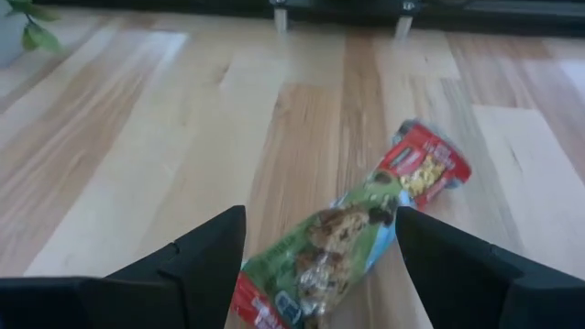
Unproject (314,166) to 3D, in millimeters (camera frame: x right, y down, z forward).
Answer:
(12, 1, 155)

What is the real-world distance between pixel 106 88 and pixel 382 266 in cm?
20.1

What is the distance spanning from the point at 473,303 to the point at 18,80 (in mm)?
283

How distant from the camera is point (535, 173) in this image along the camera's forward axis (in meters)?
0.15

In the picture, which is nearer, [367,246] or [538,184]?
[367,246]

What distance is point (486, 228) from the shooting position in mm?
132

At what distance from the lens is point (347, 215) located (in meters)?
0.12

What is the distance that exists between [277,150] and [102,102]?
0.12 metres

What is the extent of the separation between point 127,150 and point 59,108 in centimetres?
6.6

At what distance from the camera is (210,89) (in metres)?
0.20

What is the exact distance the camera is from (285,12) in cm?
24.1

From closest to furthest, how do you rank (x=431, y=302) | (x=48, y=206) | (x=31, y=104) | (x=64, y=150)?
(x=431, y=302), (x=48, y=206), (x=64, y=150), (x=31, y=104)

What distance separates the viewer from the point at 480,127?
0.17 metres

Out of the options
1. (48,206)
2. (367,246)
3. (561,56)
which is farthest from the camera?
(561,56)

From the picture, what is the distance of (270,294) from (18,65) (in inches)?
9.93

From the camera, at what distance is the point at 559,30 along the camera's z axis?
240 millimetres

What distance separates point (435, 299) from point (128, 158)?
155 mm

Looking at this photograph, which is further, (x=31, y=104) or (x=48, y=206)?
(x=31, y=104)

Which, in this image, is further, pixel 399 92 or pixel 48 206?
pixel 399 92

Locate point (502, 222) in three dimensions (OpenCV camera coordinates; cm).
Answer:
(9.6, 2.6, 13.4)

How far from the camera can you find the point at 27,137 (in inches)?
6.65

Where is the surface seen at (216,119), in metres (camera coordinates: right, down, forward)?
(-0.045, -0.027, 0.179)

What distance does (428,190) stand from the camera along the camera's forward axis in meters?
0.13
